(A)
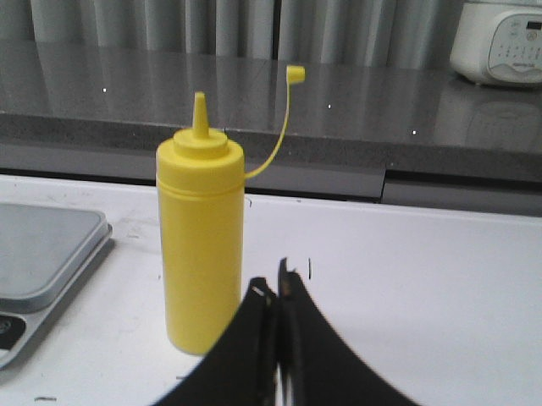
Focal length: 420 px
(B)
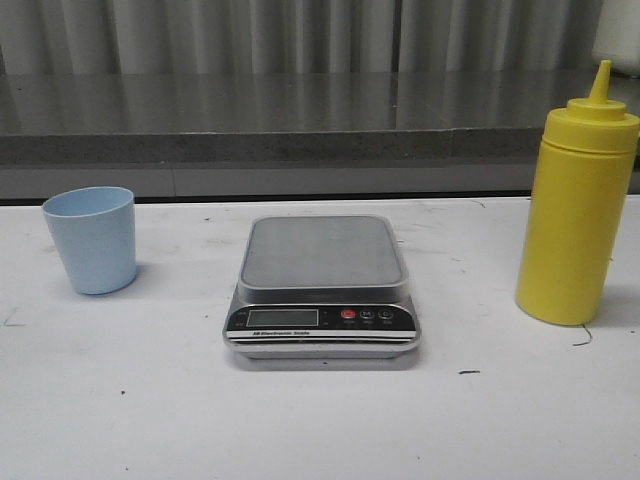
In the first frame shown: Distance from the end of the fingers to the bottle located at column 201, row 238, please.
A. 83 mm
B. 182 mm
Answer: B. 182 mm
